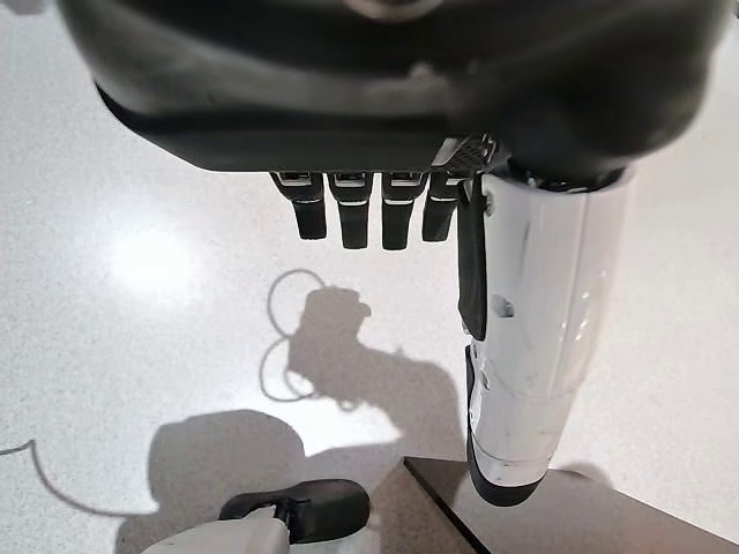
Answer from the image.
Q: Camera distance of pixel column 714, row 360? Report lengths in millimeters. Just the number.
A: 662
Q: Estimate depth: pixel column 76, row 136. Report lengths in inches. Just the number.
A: 23.0
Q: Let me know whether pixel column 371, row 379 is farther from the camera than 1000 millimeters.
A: No
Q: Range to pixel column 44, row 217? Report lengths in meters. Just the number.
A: 0.534
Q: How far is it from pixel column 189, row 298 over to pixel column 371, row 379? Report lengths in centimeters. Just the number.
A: 28.1
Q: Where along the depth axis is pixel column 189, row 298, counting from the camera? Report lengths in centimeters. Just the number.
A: 52.9
